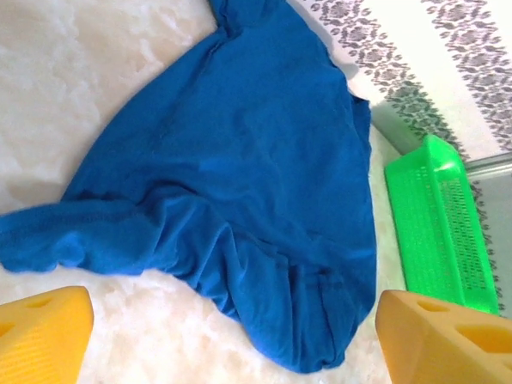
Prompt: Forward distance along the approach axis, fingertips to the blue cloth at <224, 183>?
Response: 24.4 cm

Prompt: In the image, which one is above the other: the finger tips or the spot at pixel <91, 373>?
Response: the finger tips

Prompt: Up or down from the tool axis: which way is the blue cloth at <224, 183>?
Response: down

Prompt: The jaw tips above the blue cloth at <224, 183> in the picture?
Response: no

